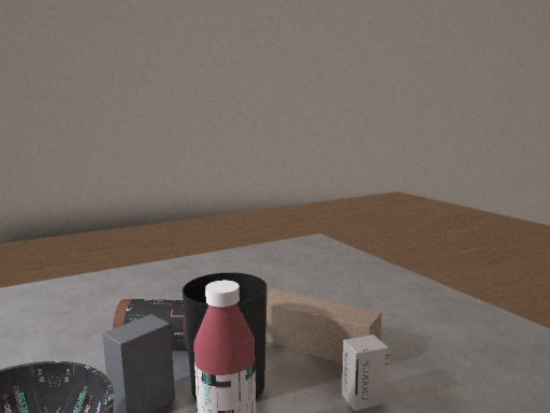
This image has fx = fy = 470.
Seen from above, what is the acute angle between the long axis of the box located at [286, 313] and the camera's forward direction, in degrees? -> roughly 60°
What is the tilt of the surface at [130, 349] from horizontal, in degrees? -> roughly 90°
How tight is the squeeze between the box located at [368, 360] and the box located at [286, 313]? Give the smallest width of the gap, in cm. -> roughly 3.7 centimeters
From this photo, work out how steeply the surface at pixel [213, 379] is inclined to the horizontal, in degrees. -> roughly 90°
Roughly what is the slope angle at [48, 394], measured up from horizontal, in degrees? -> roughly 67°
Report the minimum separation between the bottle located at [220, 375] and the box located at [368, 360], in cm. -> roughly 12.3 centimeters
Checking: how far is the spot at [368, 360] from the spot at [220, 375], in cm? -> roughly 18.7 centimeters
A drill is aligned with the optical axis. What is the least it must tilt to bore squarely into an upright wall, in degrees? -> roughly 13°
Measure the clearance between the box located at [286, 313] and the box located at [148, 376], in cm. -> roughly 16.5 centimeters
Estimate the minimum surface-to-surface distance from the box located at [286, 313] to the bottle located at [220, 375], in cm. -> roughly 18.2 centimeters
